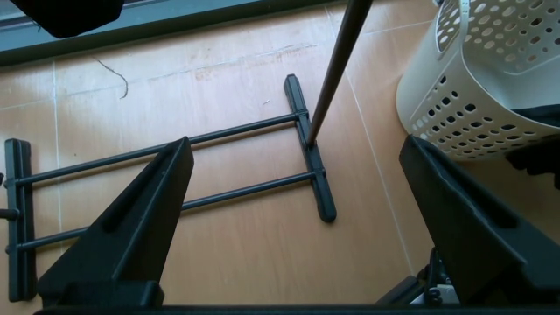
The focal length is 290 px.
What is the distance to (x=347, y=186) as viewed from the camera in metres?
0.738

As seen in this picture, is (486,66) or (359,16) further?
(486,66)

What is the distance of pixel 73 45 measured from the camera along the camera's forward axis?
822mm

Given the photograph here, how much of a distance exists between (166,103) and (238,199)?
33.9 centimetres

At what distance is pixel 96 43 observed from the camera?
2.731 ft

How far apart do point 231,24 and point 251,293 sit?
0.756 m

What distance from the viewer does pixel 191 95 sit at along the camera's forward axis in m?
0.803

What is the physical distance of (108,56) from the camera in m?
0.837

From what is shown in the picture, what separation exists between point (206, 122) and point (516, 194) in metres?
0.833

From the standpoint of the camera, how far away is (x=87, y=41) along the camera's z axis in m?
0.819

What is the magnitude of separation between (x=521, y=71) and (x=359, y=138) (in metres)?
0.457

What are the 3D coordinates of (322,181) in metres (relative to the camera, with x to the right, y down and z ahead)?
(0.115, 0.056, 0.708)

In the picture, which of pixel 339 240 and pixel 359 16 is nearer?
pixel 359 16

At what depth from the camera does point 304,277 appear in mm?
682

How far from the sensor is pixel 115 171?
75.0 cm

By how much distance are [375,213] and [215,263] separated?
1.365ft

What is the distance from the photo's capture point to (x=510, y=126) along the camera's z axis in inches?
18.68

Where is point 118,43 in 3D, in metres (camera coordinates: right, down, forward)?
(-0.471, -0.347, 0.848)

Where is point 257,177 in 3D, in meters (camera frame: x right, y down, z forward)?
(-0.048, 0.047, 0.742)

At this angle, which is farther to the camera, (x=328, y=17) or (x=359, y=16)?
(x=328, y=17)

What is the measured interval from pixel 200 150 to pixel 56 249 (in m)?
0.427
